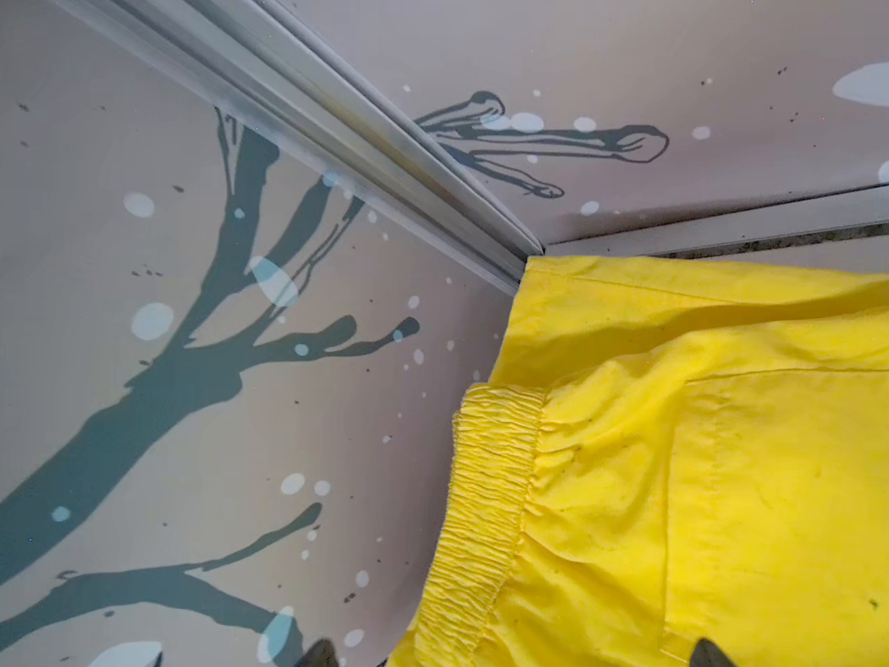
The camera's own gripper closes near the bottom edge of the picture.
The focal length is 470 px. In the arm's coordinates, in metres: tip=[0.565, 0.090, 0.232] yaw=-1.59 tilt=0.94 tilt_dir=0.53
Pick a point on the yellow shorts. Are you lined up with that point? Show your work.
Yellow shorts: at (816, 492)
Going straight down, the gripper lands at: (707, 591)
Error right in the picture ≈ 0.053 m
Error up in the picture ≈ 0.040 m
Picture right, in the arm's axes = (cos(yaw), sin(yaw)) = (cos(-1.59), sin(-1.59)) = (-0.019, -1.000)
Picture up, in the arm's axes = (-sin(yaw), cos(yaw)) = (1.000, -0.019)
Move = error right * picture right + error up * picture up = 0.053 * (-0.019, -1.000) + 0.040 * (1.000, -0.019) = (0.039, -0.054) m
Target = tip + move = (0.565, 0.090) + (0.039, -0.054) = (0.604, 0.036) m
Distance to move = sqrt(0.039^2 + (-0.054)^2) = 0.067 m
Lined up (within 0.02 m)? 0.067 >= 0.02, so no
